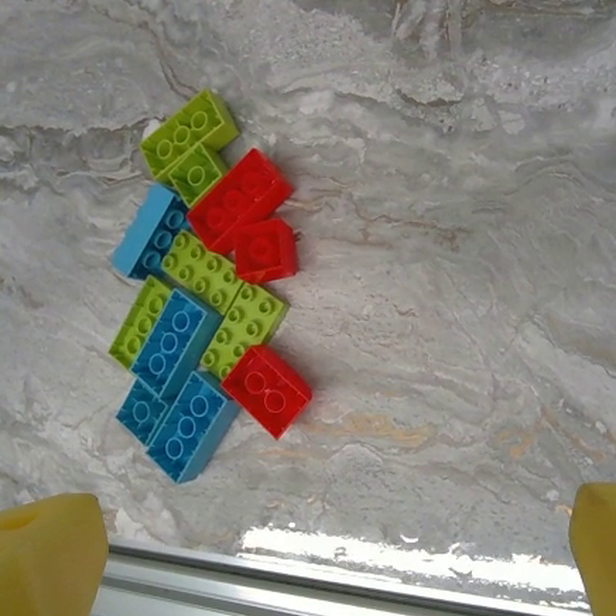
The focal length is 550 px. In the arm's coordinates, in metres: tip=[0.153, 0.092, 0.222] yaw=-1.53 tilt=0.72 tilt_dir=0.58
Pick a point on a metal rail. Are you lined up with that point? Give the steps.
Metal rail: at (303, 603)
Going straight down, the gripper lands at: (505, 431)
Gap right in the image ≈ -0.121 m
Gap up in the image ≈ -0.100 m
Image right, in the arm's axes = (cos(yaw), sin(yaw)) = (cos(-1.53), sin(-1.53)) = (0.041, -0.999)
Image up, in the arm's axes = (-sin(yaw), cos(yaw)) = (0.999, 0.041)
Move = gap right * image right + gap up * image up = -0.121 * (0.041, -0.999) + (-0.100) * (0.999, 0.041) = (-0.105, 0.117) m
Target = tip + move = (0.153, 0.092) + (-0.105, 0.117) = (0.048, 0.209) m
Distance to move = sqrt((-0.105)^2 + 0.117^2) = 0.157 m
Lined up (within 0.02 m)? 0.157 >= 0.02, so no
